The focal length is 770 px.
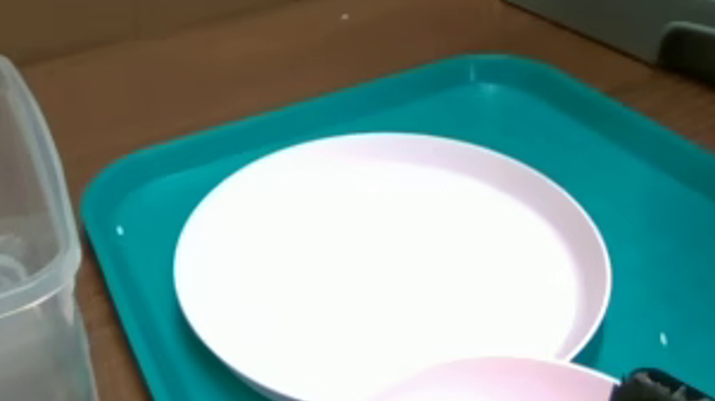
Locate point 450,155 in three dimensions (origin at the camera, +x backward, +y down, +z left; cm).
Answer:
(-41.3, -2.4, -4.7)

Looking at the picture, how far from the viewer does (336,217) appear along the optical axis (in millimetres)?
392

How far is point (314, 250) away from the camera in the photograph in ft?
1.221

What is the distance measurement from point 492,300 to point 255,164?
0.136 meters

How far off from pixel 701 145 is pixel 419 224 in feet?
0.589

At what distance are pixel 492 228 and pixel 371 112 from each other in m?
0.134

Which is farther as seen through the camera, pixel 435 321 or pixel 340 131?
pixel 340 131

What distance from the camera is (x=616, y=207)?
1.332 ft

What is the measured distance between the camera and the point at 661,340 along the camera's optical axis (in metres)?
0.334

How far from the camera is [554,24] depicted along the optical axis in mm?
598

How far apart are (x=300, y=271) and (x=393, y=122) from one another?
0.149 meters

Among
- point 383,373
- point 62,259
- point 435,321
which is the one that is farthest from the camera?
point 435,321

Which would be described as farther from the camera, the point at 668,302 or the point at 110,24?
the point at 110,24

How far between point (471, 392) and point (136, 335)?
0.458 feet

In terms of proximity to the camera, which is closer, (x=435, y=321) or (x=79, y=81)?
(x=435, y=321)

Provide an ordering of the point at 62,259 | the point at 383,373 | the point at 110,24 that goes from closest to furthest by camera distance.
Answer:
the point at 62,259 < the point at 383,373 < the point at 110,24

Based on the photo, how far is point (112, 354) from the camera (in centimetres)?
32.7

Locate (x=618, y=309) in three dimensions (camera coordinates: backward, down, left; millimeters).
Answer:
(-348, 45, -108)

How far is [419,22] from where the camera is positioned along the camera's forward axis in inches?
24.04

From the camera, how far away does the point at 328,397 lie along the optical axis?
303 millimetres

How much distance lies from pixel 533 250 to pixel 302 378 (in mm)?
125

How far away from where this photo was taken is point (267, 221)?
1.259 feet

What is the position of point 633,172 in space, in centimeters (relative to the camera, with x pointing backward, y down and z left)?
(-43.1, -1.6, -14.3)
